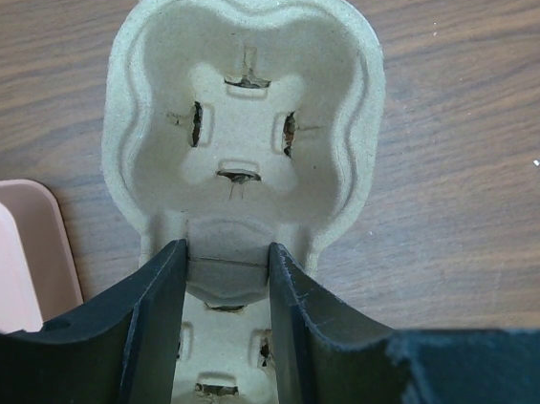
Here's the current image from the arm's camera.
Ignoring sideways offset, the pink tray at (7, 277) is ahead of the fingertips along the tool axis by 23 millimeters.
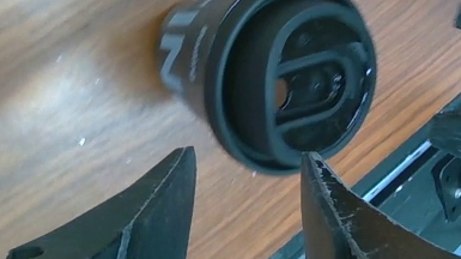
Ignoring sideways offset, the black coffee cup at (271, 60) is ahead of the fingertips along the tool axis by 42 millimeters.
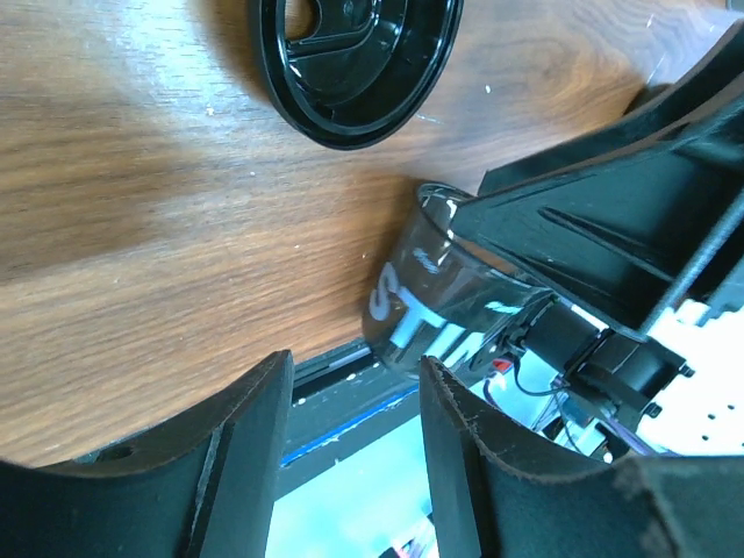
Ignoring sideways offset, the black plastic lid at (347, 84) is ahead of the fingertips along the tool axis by 95 millimeters.
